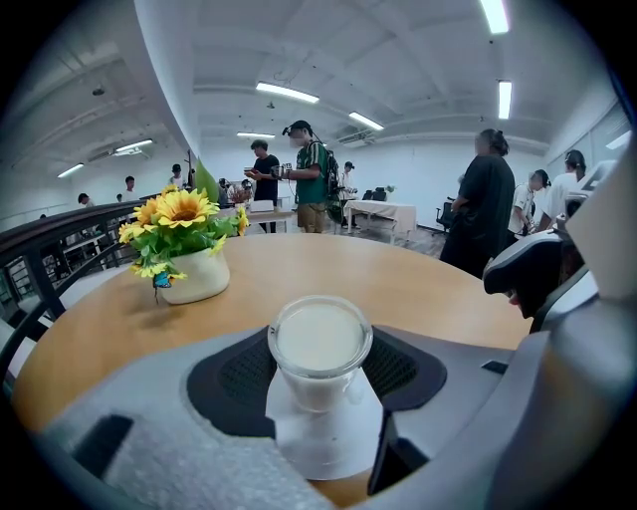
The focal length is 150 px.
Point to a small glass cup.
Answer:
(321,343)

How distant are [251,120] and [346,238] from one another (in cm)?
548.0

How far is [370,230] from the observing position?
3700 mm

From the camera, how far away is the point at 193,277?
18.2 centimetres

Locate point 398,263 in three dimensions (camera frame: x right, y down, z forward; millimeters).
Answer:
(194, 24, 342)

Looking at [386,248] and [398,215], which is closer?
[386,248]

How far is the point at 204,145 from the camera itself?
375.6 cm

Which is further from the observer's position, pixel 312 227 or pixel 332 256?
pixel 312 227

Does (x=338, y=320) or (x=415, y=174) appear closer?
(x=338, y=320)

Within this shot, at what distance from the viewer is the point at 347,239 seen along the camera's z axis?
0.517m

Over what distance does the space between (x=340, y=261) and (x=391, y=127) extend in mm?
5655

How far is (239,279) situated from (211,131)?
6.201 metres

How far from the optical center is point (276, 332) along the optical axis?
75 mm

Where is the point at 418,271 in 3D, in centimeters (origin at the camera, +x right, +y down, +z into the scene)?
(22.4, 4.0, 30.2)

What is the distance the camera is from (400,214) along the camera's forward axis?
2.335 m

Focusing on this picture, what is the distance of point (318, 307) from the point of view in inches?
3.60

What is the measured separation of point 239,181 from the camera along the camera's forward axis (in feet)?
15.742

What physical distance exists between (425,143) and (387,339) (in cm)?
560.9

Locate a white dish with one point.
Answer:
[333,453]
